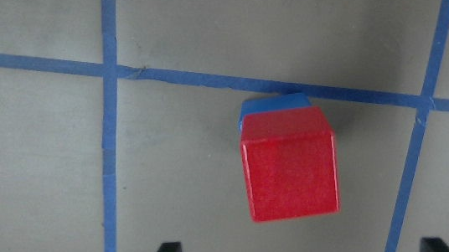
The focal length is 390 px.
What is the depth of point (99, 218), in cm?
31.8
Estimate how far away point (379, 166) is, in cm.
31.3
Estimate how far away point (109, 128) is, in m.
0.297
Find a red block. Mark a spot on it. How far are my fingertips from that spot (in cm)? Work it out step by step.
Where the fingertips would meet: at (298, 248), depth ≈ 16.0 cm
Red block: at (287, 145), depth ≈ 20.1 cm
Forward = object depth − fingertip depth = 20.1 − 16.0 = 4.1 cm
Right of the fingertips ≈ -0.2 cm
Down from the fingertips ≈ -3.8 cm
Straight-line distance = √(forward² + right² + down²) = √(4.1² + (-0.2)² + (-3.8)²) = 5.6 cm
